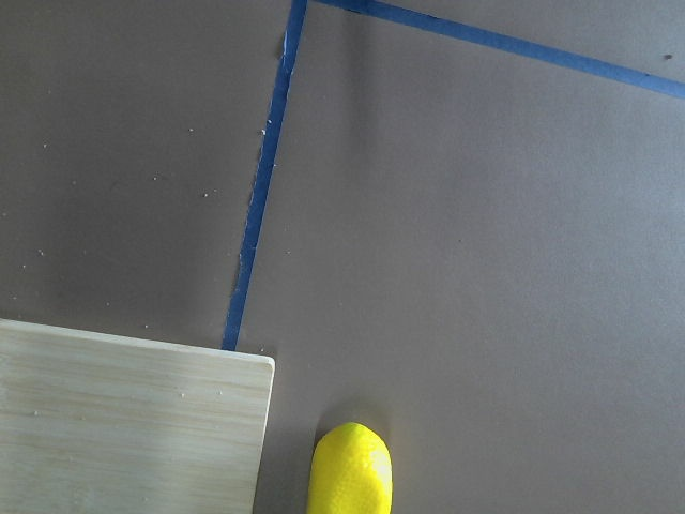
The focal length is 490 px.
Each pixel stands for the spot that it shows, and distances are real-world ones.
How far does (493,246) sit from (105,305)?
270mm

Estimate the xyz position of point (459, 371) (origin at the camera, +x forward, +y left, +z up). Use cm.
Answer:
(35.6, -8.3, -8.3)

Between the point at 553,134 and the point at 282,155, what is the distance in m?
0.193

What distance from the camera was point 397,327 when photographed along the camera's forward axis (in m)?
0.350

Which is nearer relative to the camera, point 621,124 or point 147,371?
point 147,371

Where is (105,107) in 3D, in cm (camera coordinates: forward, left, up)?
(32.3, 15.6, 9.7)

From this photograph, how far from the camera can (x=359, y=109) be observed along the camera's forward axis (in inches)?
13.33

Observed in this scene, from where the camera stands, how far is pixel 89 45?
1.051 feet

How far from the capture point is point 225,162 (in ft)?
1.090

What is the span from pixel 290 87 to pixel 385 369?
8.11 inches

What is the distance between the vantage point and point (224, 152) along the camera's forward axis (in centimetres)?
33.2

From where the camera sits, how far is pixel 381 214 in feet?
1.129

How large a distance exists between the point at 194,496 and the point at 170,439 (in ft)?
0.138

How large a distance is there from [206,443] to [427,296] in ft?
0.593

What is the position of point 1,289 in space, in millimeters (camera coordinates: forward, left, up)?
(323, 224, -22)

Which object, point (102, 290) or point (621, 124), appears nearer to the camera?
point (102, 290)

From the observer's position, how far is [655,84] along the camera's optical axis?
358 mm

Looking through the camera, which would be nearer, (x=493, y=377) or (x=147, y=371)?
(x=147, y=371)

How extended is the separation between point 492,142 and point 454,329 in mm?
135

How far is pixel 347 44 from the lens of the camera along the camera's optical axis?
1.100 feet

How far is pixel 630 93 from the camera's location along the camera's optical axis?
35.7 centimetres
